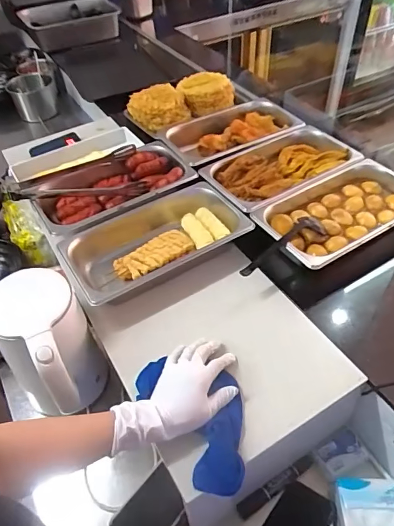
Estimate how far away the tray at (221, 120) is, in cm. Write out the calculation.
Edges: (175, 151), (288, 111)
Real span parallel to the image plane ~ 29.0 cm
Apparent span = sqrt((288 - 175)**2 + (151 - 111)**2) = 120 px
Focal length ~ 420 px
Distance = focal length * real span / apparent span = 420 * 29.0 / 120 = 101.5 cm
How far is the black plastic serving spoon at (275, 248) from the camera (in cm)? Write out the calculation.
Edges: (239, 273), (325, 228)
Real span parallel to the image plane ~ 16.7 cm
Apparent span = sqrt((325 - 239)**2 + (273 - 228)**2) = 97 px
Distance = focal length * real span / apparent span = 420 * 16.7 / 97 = 72.3 cm
